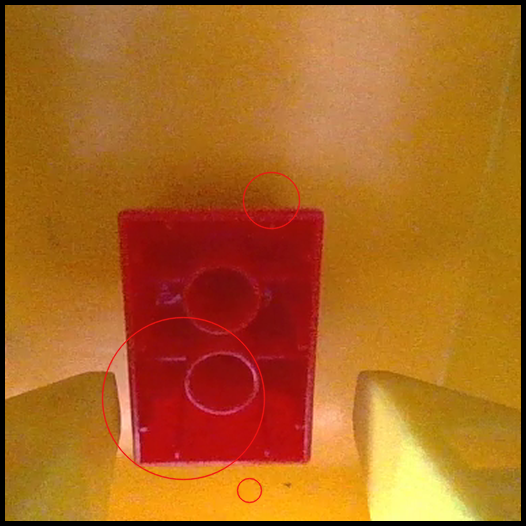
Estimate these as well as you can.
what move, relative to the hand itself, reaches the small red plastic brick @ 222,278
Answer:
Left by 0.2 cm, up by 1.9 cm, forward by 0.8 cm
